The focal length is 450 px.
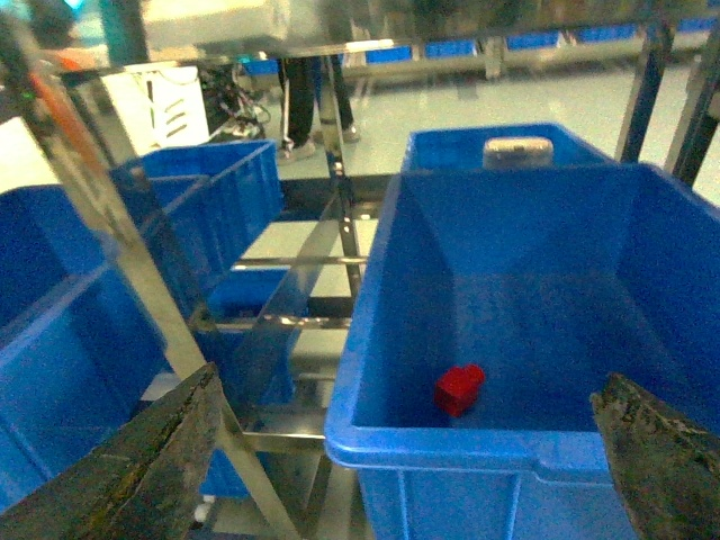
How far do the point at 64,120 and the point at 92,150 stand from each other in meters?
0.02

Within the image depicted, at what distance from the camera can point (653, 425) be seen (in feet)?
0.27

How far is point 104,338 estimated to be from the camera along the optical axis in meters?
0.48

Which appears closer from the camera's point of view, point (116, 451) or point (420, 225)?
point (116, 451)

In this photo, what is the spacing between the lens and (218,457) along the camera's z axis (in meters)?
0.81

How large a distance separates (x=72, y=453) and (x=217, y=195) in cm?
47.1

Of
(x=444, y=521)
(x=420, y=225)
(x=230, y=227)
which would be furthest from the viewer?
(x=230, y=227)

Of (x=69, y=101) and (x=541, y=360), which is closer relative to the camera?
(x=69, y=101)

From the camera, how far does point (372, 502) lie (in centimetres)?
29.2

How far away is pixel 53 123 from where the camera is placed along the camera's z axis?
11.01 inches

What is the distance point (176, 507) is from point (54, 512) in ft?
0.08

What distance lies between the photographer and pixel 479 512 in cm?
27.6

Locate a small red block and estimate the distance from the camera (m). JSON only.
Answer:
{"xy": [458, 388], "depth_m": 0.466}

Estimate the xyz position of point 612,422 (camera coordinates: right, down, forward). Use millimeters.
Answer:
(51, 30, 93)

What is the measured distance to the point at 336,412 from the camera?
27.0 cm

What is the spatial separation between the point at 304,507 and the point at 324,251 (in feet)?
1.57

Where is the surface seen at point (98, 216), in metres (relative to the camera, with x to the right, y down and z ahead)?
(-0.193, -0.044, 0.324)

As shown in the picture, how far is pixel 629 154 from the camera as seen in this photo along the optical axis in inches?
37.99
